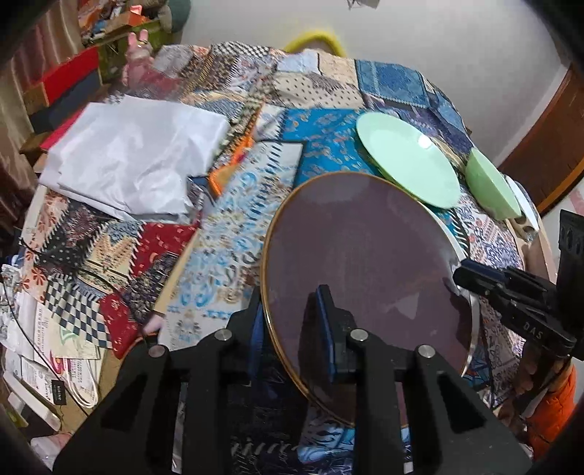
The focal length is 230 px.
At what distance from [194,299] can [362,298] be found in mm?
133

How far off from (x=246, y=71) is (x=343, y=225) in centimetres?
77.3

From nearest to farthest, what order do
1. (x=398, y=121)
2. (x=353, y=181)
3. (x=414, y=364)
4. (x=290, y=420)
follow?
(x=414, y=364), (x=290, y=420), (x=353, y=181), (x=398, y=121)

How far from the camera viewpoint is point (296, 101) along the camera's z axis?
0.44 metres

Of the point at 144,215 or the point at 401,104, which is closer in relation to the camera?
the point at 144,215

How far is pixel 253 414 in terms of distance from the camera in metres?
0.11

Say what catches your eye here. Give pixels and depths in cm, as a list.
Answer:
- dark purple plate [361,270]: 13.9 cm

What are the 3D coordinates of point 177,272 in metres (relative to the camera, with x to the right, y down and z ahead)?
(-0.128, 0.041, 0.223)

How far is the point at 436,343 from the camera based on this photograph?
0.13m

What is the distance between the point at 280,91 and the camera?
0.41 meters

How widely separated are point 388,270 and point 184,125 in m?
0.44

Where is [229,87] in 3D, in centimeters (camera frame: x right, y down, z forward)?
(-20.9, -48.8, 60.0)

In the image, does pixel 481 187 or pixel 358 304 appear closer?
pixel 358 304

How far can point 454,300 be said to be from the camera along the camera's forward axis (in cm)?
15.0

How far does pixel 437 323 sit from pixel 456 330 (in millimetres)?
25

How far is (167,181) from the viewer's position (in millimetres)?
354

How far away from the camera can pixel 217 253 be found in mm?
192

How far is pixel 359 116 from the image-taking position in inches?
10.76
